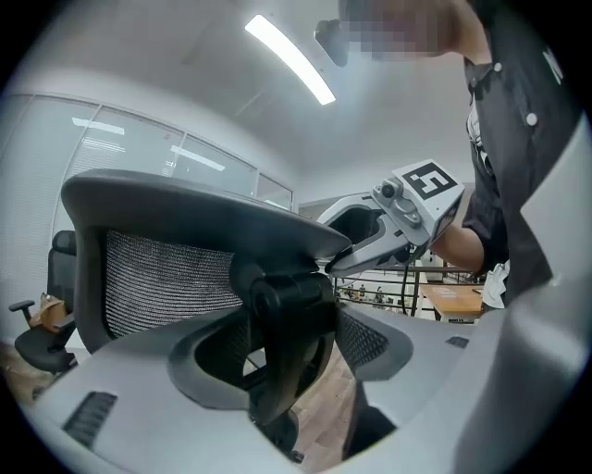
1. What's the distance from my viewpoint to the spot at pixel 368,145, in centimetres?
About 206.9 centimetres
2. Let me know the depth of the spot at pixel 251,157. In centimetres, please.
About 194.1 centimetres
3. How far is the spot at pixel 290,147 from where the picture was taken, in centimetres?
About 261.3 centimetres
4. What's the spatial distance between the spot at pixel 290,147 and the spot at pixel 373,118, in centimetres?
About 166.8 centimetres
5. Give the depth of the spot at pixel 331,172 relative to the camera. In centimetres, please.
About 247.5 centimetres
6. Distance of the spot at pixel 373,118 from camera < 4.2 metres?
Yes
